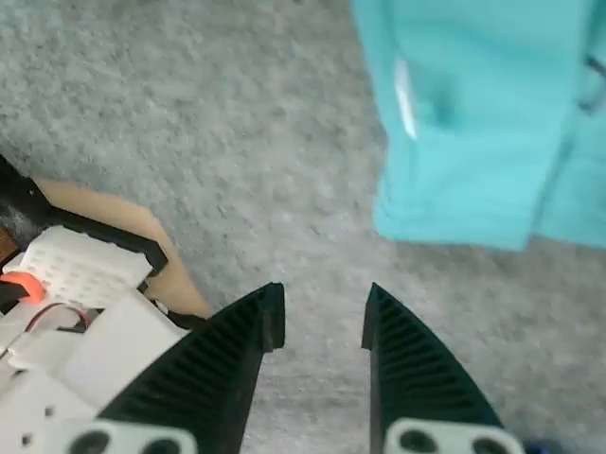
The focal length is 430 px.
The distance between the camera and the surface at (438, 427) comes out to 7.4 centimetres.
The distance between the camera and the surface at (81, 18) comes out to 15.1 centimetres.
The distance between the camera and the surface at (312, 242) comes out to 18.2 centimetres.
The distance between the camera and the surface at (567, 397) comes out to 19.5 centimetres.
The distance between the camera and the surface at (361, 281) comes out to 18.7 centimetres.
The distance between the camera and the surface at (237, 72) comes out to 14.8 centimetres.
